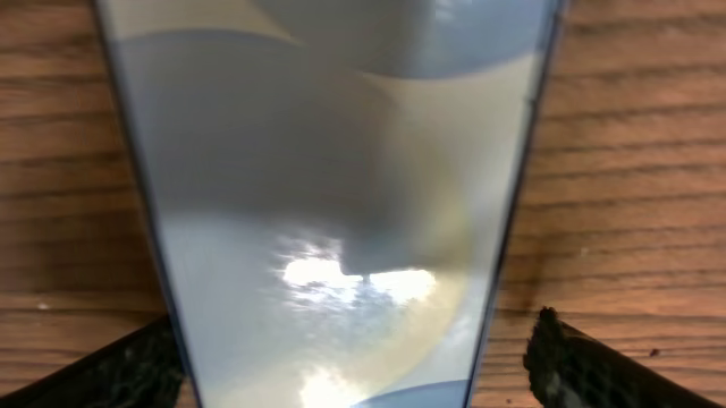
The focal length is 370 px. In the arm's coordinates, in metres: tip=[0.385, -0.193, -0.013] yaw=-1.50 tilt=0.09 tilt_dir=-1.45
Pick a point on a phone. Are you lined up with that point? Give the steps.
Phone: pixel (329, 115)
Going straight down, the gripper lands at: (359, 327)
Error right in the image ≈ -0.006 m
Error up in the image ≈ 0.057 m
Image right, in the arm's axes = (cos(yaw), sin(yaw)) = (cos(-1.50), sin(-1.50)) = (0.071, -0.997)
Image up, in the arm's axes = (-sin(yaw), cos(yaw)) = (0.997, 0.071)
Move = error right × image right + error up × image up = -0.006 × (0.071, -0.997) + 0.057 × (0.997, 0.071) = (0.056, 0.010) m
New position = tip + move = (0.385, -0.193) + (0.056, 0.010) = (0.441, -0.183) m
Length of the move = √(0.056² + 0.010²) = 0.057 m
Lined up (within 0.02 m)? 0.057 ≥ 0.02, so no
